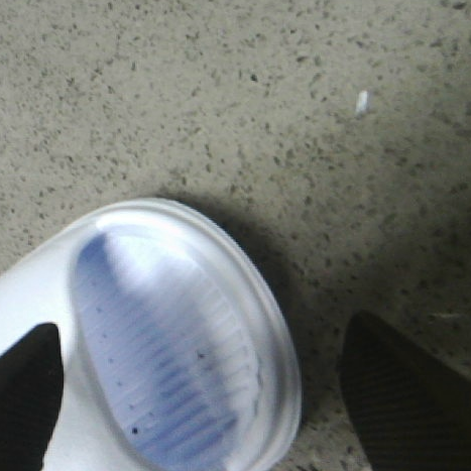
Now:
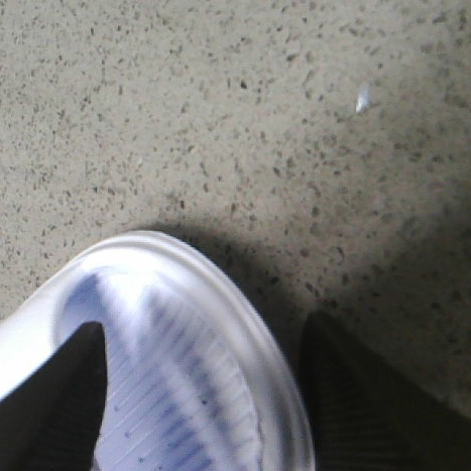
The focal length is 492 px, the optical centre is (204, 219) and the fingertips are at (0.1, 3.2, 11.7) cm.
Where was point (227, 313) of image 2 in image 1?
[235, 277]
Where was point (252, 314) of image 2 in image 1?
[260, 281]
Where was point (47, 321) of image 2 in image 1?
[62, 269]
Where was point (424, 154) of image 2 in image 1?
[409, 160]
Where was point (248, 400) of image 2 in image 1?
[247, 354]
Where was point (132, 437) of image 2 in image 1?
[125, 386]
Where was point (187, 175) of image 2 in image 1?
[191, 155]
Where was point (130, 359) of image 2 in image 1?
[131, 314]
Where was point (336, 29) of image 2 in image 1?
[344, 39]
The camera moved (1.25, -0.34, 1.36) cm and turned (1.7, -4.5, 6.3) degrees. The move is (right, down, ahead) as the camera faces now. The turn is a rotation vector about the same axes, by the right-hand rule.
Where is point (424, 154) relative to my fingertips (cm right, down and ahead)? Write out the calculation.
Same point in image 1: (409, 160)
Lens distortion: small
Corrected for the turn = (409, 160) rotated by (-1.7, 4.5, -6.3) degrees = (448, 148)
Shift in x = 448 - 424 = 24 px
Pixels from centre = 448 - 204 = 244 px
Depth = (focal length * move right - pixels from centre * move ahead) / shift = (492 * 1.25 - 244 * 1.36) / 24 = (615 - 331.84) / 24 = 283.16 / 24 = 11.8 cm
Right of the camera = (x - centre x) * depth / focal length = (424 - 204) * 11.8 / 492 = 5.3 cm
Down from the camera = (y - centre y) * depth / focal length = (154 - 219) * 11.8 / 492 = -1.6 cm
Offset = (right, down, depth) - fingertips = (5.3, -1.6, 11.8) - (0.1, 3.2, 11.7) = (5.2, -4.8, 0.1) cm
Between the fingers? no
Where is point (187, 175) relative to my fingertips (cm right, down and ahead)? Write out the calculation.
Same point in image 1: (191, 155)
Lens distortion: small
Corrected for the turn = (191, 155) rotated by (-1.7, 4.5, -6.3) degrees = (223, 169)
Shift in x = 223 - 187 = 36 px
Pixels from centre = 223 - 204 = 19 px
Depth = (focal length * move right - pixels from centre * move ahead) / shift = (492 * 1.25 - 19 * 1.36) / 36 = (615 - 25.84) / 36 = 589.16 / 36 = 16.4 cm
Right of the camera = (x - centre x) * depth / focal length = (187 - 204) * 16.4 / 492 = -0.6 cm
Down from the camera = (y - centre y) * depth / focal length = (175 - 219) * 16.4 / 492 = -1.5 cm
Offset = (right, down, depth) - fingertips = (-0.6, -1.5, 16.4) - (0.1, 3.2, 11.7) = (-0.7, -4.7, 4.7) cm
Between the fingers? no
